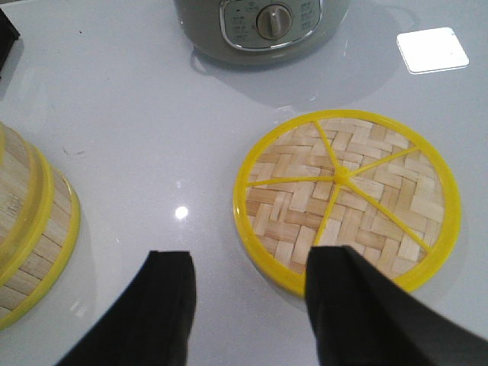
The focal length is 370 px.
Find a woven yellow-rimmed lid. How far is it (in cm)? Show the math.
Location: (351, 178)
Edges: (233, 206), (458, 196)
Apparent size = sqrt((458 - 233)**2 + (206 - 196)**2) = 225 px
Actual size ~ 21.6 cm
Depth = focal length * actual size / apparent size = 370 * 21.6 / 225 = 35.5 cm
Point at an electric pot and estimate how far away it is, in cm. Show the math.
Location: (245, 32)
Edges: (184, 32), (333, 32)
Apparent size = 333 - 184 = 149 px
Actual size ~ 19.9 cm
Depth = focal length * actual size / apparent size = 370 * 19.9 / 149 = 49.4 cm
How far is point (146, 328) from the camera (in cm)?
7.4
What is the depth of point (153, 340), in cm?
7.1
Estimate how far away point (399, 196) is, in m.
0.36
